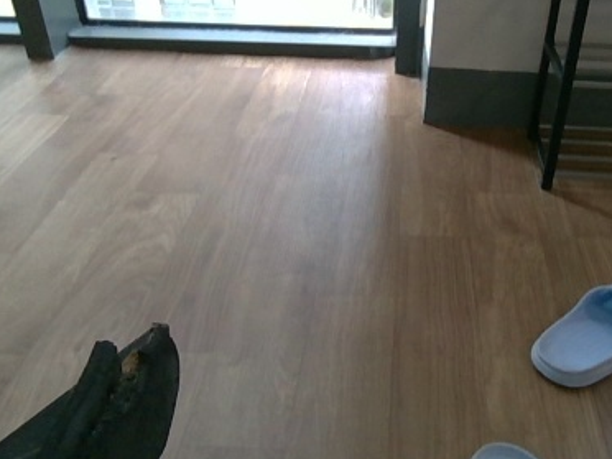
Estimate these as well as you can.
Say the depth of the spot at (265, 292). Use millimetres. 868 mm.
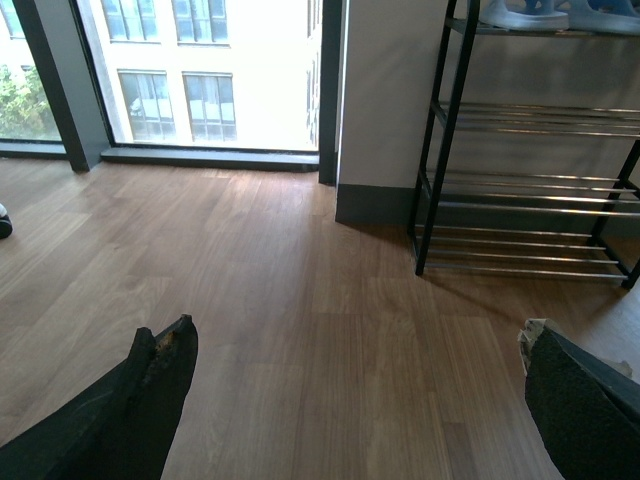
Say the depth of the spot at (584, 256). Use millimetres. 1017 mm.
